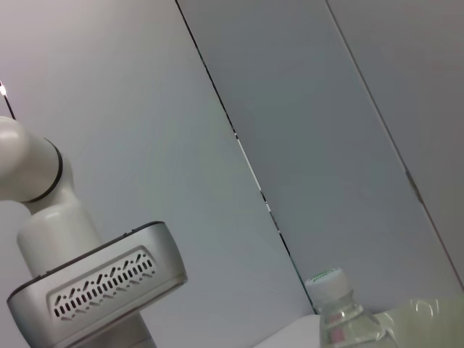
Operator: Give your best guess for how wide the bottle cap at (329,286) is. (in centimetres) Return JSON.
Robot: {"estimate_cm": 3.1}
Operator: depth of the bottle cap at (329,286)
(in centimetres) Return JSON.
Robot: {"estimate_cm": 32.7}
